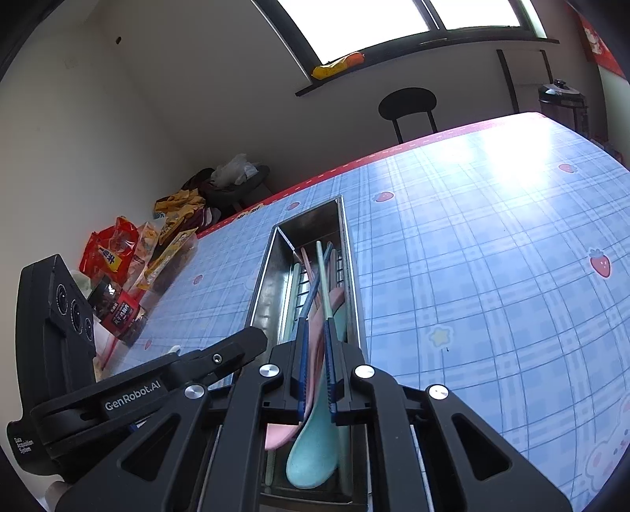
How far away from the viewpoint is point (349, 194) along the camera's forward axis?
35.8 centimetres

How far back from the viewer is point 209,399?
0.066m

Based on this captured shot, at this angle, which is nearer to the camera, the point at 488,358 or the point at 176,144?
the point at 488,358

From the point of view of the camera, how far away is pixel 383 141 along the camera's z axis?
3.354ft

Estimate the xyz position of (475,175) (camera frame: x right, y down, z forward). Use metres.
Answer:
(0.201, -0.107, 0.238)

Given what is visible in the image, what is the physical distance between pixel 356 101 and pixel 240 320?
1066mm

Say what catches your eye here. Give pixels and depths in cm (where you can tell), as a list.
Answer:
- pale green chopstick [322, 275]
- black stool [407, 104]: 74.5 cm
- teal spoon [315, 452]: 10.7 cm

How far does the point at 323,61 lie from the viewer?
0.891 meters

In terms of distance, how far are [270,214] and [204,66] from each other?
3.652ft

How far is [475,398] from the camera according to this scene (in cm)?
10.2

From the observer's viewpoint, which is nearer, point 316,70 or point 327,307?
point 327,307

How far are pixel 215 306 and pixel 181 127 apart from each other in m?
1.302

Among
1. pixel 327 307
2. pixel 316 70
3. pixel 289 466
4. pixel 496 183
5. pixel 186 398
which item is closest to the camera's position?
pixel 186 398

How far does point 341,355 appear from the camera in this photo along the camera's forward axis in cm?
9.0

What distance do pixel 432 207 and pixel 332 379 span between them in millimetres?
229

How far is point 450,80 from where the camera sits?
2.436 feet

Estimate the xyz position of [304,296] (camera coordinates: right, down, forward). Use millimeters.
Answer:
(-9, 35, 244)

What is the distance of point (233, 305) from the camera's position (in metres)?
0.299
